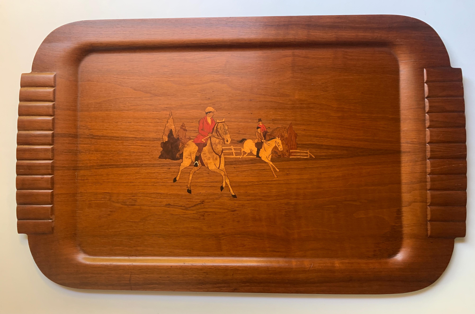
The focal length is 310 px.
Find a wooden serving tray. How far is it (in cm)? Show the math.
Position in the image: (266, 224)
Opposite edges: (16, 154), (465, 154)
Apparent span = 465 - 16 = 449 px
Physical span ≈ 51.0 cm
Depth = focal length × physical span / apparent span = 310 × 51.0 / 449 = 35.2 cm
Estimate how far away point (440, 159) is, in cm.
33.9
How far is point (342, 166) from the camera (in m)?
0.348
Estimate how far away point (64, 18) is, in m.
0.371
